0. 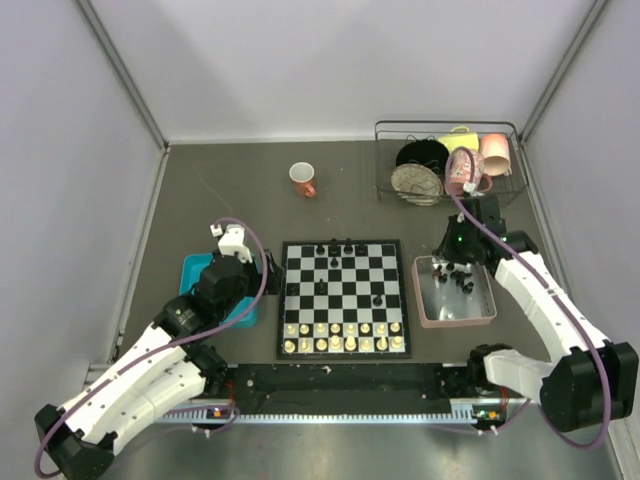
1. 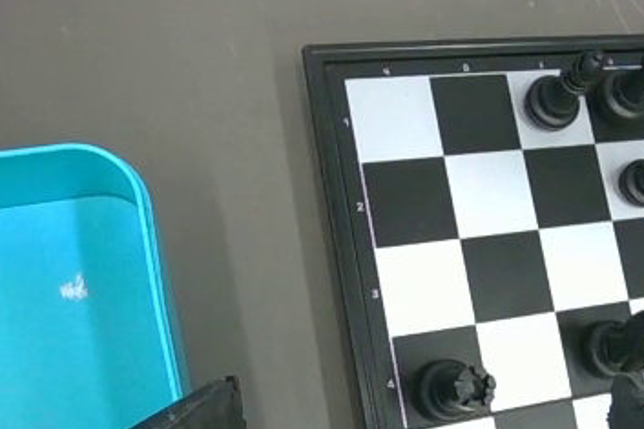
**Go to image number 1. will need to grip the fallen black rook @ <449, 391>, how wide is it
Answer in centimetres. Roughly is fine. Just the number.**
2

